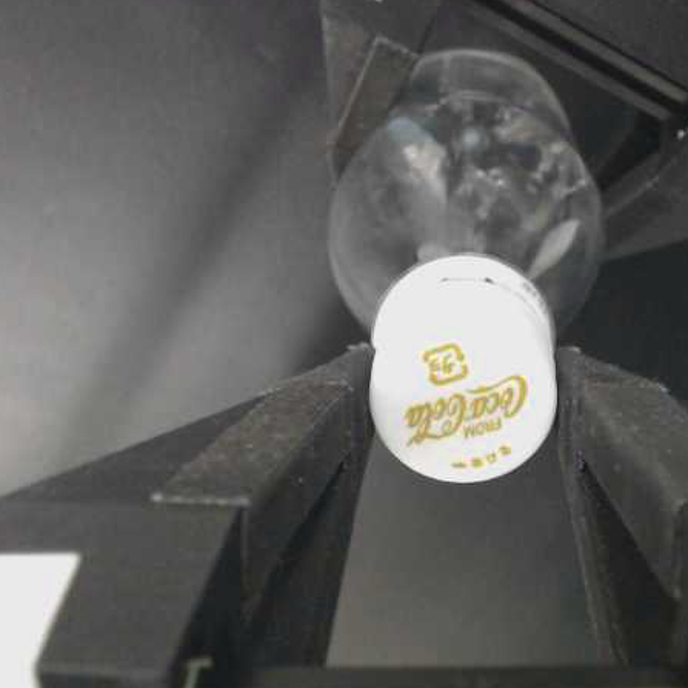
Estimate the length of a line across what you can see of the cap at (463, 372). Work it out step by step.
Actual size: about 3.8 cm
Endpoints: (463, 254), (463, 482)
Apparent size = 482 - 254 = 228 px
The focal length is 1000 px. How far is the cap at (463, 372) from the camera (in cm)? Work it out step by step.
Distance = focal length * actual size / apparent size = 1000 * 3.8 / 228 = 16.7 cm
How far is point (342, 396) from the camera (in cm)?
13.0
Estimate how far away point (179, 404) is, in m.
0.378
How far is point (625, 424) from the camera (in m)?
0.113
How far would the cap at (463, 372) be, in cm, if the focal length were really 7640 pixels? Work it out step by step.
Distance = focal length * actual size / apparent size = 7640 * 3.8 / 228 = 127.3 cm
